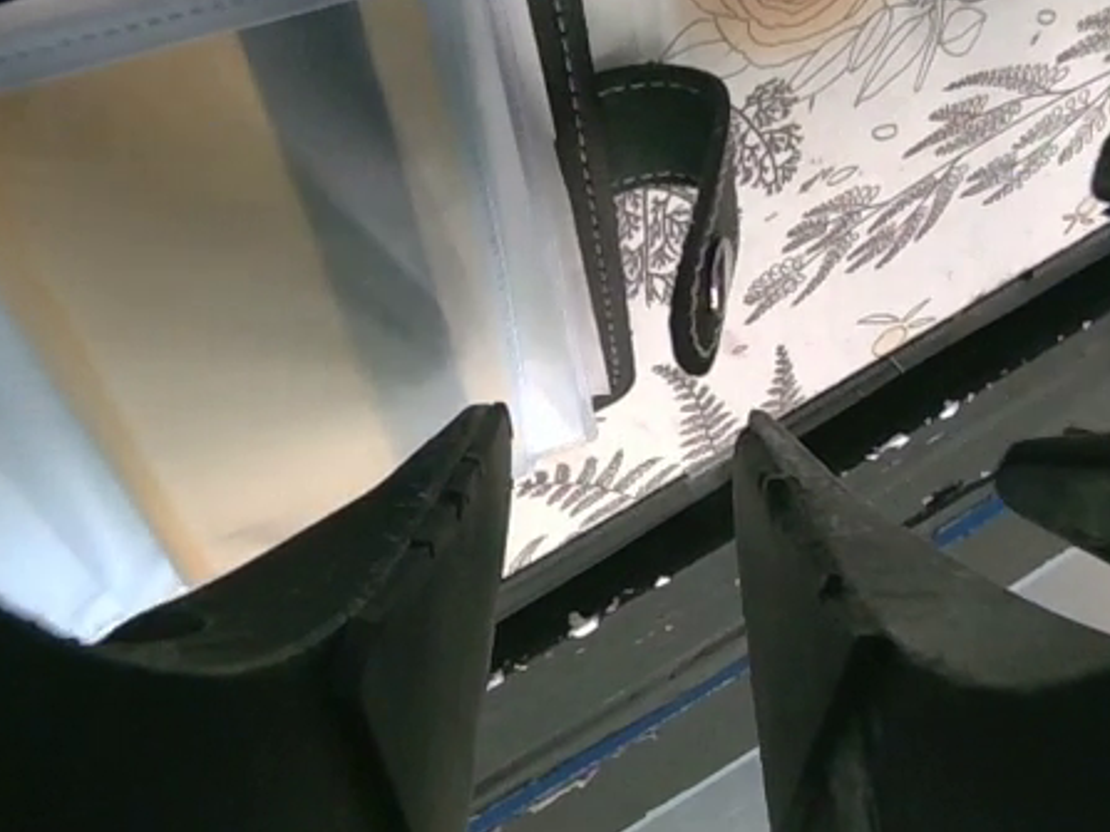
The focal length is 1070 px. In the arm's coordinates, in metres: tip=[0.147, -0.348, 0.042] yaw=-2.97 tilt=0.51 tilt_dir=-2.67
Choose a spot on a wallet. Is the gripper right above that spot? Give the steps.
Wallet: pixel (88, 224)
Where the gripper would land: (555, 339)
Error right in the image ≈ -0.054 m
Error up in the image ≈ 0.039 m
Image right, in the arm's axes = (cos(yaw), sin(yaw)) = (cos(-2.97), sin(-2.97)) = (-0.985, -0.171)
Image up, in the arm's axes = (-sin(yaw), cos(yaw)) = (0.171, -0.985)
Move = error right × image right + error up × image up = -0.054 × (-0.985, -0.171) + 0.039 × (0.171, -0.985) = (0.060, -0.029) m
Target = tip + move = (0.147, -0.348) + (0.060, -0.029) = (0.207, -0.377) m
Distance to move = √(0.060² + (-0.029)²) = 0.067 m
Lined up (within 0.02 m)? 0.067 ≥ 0.02, so no
